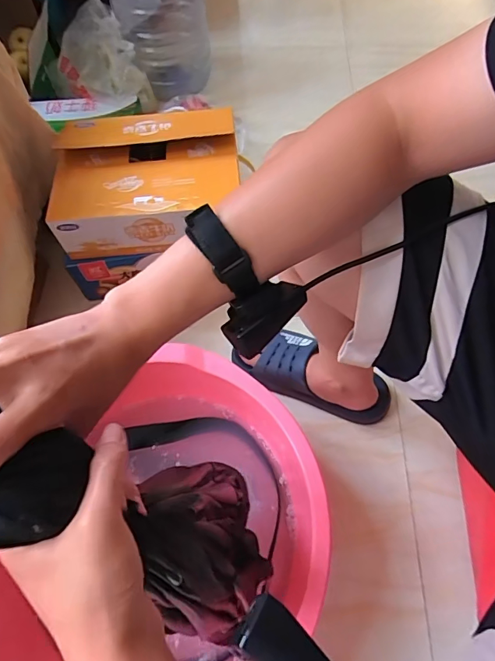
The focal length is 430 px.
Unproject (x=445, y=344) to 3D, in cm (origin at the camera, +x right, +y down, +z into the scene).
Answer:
(18.5, 1.0, 39.8)

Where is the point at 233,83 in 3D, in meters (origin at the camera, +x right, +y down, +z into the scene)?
(-0.043, -0.829, 1.374)

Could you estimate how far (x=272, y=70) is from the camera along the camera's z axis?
4.660 feet

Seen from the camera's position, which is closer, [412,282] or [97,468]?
[97,468]

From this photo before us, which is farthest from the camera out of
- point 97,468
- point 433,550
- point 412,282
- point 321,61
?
point 321,61

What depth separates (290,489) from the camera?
68.1cm

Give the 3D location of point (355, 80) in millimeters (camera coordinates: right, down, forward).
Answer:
(384, -888, 1452)

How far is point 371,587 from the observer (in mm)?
702

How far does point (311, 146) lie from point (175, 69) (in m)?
1.153

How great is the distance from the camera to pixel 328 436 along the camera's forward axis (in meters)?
0.799

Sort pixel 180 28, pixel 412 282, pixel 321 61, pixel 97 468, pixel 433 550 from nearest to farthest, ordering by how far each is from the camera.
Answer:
pixel 97 468 → pixel 412 282 → pixel 433 550 → pixel 180 28 → pixel 321 61

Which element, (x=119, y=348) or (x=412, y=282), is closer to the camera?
(x=119, y=348)

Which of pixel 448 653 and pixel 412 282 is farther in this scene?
pixel 448 653

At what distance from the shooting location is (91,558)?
8.72 inches

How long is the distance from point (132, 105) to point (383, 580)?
1219 millimetres

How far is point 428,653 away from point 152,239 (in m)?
0.804

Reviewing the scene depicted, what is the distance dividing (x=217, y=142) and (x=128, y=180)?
0.184m

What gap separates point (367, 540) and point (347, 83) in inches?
55.73

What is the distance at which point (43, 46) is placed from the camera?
3.862 feet

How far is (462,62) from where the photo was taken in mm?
255

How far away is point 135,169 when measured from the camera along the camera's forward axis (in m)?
0.792

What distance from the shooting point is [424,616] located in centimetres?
67.6

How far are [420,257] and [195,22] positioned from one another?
1246 millimetres
